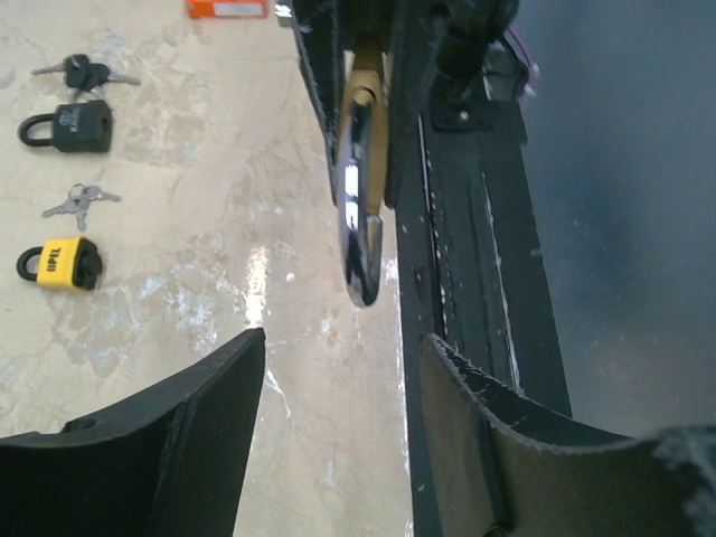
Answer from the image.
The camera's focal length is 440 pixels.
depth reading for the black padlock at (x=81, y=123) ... 44.6 cm
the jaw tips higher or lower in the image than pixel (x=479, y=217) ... lower
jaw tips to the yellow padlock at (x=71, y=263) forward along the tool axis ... 18.2 cm
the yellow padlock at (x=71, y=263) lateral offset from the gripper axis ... left by 25.1 cm
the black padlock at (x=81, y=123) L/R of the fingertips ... left
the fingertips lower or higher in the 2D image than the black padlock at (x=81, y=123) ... lower
